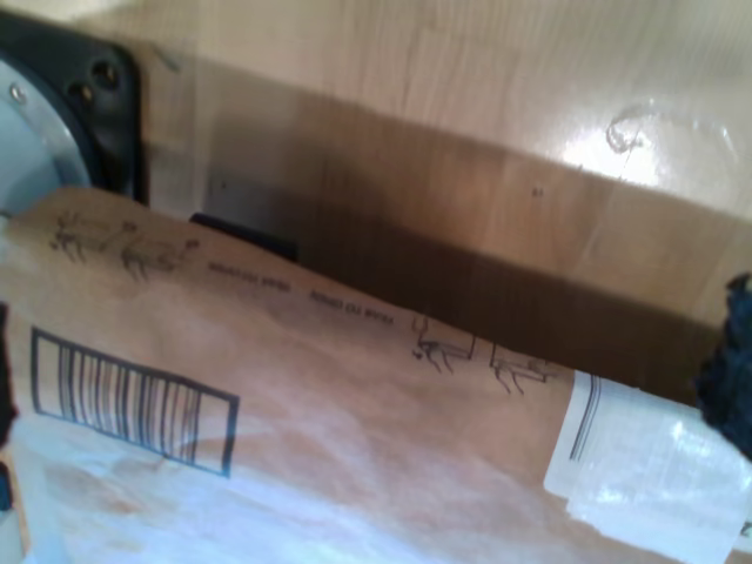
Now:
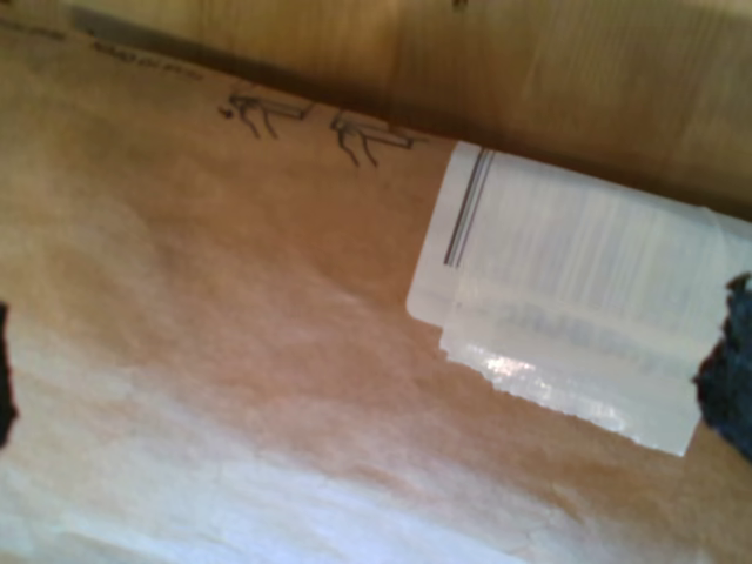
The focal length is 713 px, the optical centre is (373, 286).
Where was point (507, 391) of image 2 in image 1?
[609, 536]
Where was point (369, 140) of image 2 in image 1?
[516, 375]
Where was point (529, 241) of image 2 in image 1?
[626, 446]
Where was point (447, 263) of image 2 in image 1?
[571, 459]
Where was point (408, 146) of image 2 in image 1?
[543, 380]
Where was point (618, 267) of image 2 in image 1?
[683, 464]
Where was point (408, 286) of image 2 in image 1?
[545, 471]
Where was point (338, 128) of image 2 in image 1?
[495, 366]
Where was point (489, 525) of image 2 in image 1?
out of view
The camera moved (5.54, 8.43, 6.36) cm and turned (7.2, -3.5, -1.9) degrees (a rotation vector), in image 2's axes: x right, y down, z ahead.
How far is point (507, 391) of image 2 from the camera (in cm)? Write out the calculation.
Same point in image 1: (609, 536)
Lens distortion: small
With the camera's turn undone = (609, 536) rotated by (-7.2, 3.5, 1.9) degrees = (663, 658)
Disparity in y = 658 - 391 = 267 px
Pixels from centre = 658 - 286 = 372 px
Depth = (focal length × move down - pixels from centre × move ahead) / disparity = (713 × 8.43 - 372 × 6.36) / 267 = (6010.59 - 2365.92) / 267 = 3644.67 / 267 = 13.7 cm
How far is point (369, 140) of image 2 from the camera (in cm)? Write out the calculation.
Same point in image 1: (516, 375)
Lens distortion: small
With the camera's turn undone = (516, 375) rotated by (-7.2, 3.5, 1.9) degrees = (561, 476)
Disparity in y = 476 - 140 = 336 px
Pixels from centre = 476 - 286 = 190 px
Depth = (focal length × move down - pixels from centre × move ahead) / disparity = (713 × 8.43 - 190 × 6.36) / 336 = (6010.59 - 1208.4) / 336 = 4802.19 / 336 = 14.3 cm
